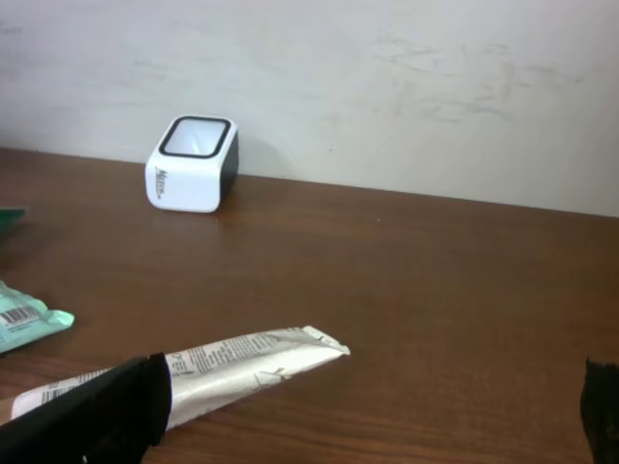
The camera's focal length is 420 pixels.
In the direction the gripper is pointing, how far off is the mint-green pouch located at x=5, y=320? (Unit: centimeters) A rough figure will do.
17
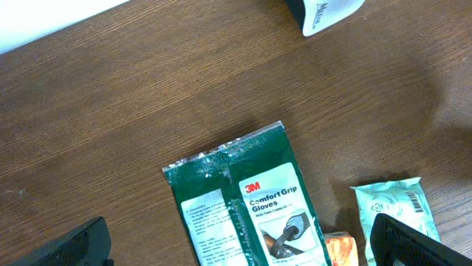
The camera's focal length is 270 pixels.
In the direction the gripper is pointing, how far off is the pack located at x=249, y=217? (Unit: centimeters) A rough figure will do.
14
